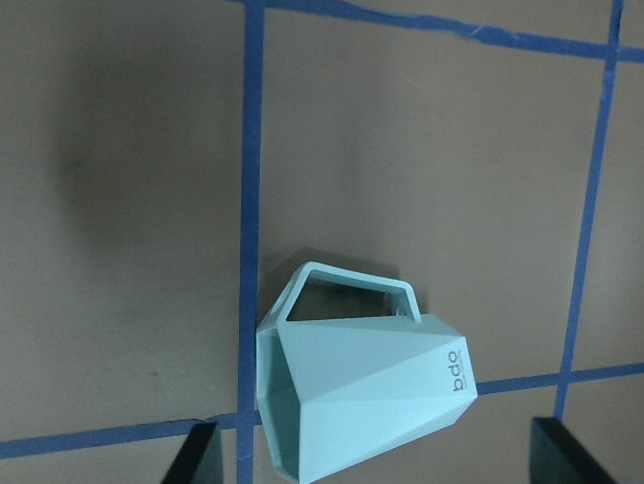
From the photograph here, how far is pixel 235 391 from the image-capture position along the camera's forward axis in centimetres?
29.7

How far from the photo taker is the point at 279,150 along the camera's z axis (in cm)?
27.9

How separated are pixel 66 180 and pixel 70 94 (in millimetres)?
41

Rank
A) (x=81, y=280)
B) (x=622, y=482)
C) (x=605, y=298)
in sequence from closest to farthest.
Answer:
(x=81, y=280) → (x=605, y=298) → (x=622, y=482)

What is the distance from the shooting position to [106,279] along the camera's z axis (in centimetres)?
26.3

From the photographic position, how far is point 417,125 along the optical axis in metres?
0.303

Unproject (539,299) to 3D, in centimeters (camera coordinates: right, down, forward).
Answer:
(15.6, 4.2, 35.9)

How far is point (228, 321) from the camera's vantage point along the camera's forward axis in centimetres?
28.8

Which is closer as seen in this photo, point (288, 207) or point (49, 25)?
point (49, 25)

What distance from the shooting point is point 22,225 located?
24.6cm

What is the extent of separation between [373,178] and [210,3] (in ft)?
0.415

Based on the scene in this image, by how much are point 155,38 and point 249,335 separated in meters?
0.164

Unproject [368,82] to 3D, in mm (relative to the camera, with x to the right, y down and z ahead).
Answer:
(26, -90, 288)

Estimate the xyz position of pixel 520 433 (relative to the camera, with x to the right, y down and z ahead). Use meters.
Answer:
(0.150, 0.145, 0.378)

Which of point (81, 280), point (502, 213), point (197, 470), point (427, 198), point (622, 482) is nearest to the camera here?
point (197, 470)

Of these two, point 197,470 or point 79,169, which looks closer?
point 197,470

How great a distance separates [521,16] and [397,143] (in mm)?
112

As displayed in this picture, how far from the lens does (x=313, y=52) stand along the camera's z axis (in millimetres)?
275

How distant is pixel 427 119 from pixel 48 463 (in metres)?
0.286

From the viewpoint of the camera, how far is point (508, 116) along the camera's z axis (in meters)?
0.322

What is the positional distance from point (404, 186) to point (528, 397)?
19.4 cm

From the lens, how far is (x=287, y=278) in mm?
295
